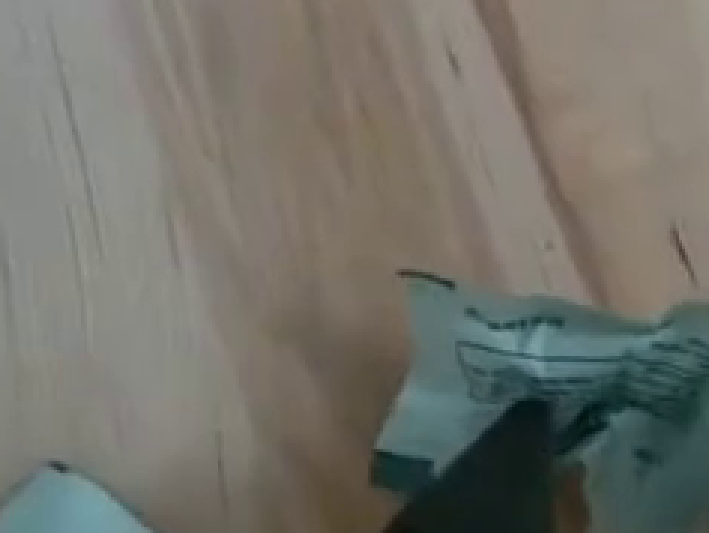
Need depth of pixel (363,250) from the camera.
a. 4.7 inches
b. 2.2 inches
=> a
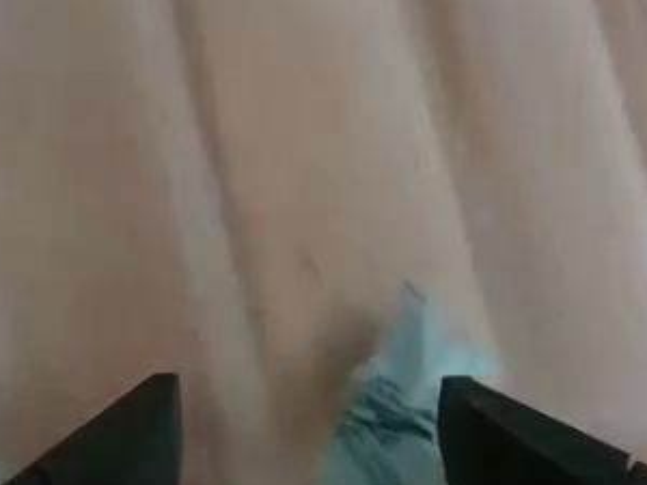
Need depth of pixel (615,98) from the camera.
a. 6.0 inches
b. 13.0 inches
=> a
